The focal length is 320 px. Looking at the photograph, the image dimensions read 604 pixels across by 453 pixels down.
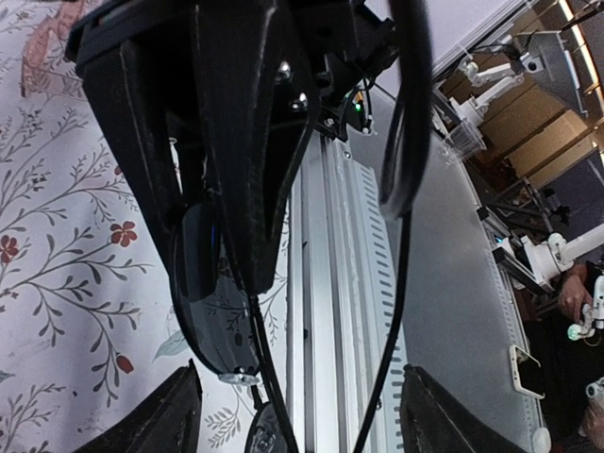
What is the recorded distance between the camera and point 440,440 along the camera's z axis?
6.1 centimetres

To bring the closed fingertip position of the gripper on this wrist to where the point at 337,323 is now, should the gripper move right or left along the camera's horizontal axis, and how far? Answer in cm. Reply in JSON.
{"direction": "right", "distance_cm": 3.0}

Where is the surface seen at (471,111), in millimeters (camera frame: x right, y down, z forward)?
(676, -431, 1092)

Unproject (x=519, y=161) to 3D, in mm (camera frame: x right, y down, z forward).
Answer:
(3383, -916, 4095)

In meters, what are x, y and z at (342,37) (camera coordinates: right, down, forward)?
(0.015, -0.066, 0.101)

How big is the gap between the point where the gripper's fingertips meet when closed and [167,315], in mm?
107

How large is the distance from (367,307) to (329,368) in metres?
0.07

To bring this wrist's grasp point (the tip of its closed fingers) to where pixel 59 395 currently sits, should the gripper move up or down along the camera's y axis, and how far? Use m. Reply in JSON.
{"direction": "down", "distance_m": 0.033}

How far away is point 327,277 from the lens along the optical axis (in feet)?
0.86

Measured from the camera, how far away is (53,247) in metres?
0.14

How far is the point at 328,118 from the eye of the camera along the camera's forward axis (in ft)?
1.28

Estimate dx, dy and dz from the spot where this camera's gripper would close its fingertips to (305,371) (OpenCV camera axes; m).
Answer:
(0.004, 0.051, 0.110)

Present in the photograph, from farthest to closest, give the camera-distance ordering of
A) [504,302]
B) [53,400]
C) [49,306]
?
[504,302] → [49,306] → [53,400]

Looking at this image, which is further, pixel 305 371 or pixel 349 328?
pixel 349 328

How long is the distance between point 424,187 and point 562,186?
332.3 centimetres

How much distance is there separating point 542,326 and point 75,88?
3.481 feet

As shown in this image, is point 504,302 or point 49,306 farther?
point 504,302

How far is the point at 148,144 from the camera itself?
80 mm

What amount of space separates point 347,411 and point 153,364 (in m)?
0.14

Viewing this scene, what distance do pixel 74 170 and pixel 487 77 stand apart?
4.129 feet

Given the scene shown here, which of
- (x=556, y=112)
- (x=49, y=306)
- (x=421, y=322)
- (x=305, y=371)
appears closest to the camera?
(x=49, y=306)

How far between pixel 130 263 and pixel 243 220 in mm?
127

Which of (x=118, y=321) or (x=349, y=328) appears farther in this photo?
(x=349, y=328)

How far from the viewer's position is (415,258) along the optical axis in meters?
0.37

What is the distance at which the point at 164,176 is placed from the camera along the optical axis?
0.09 metres

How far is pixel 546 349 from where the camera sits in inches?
23.99

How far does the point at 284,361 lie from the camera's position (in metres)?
0.20
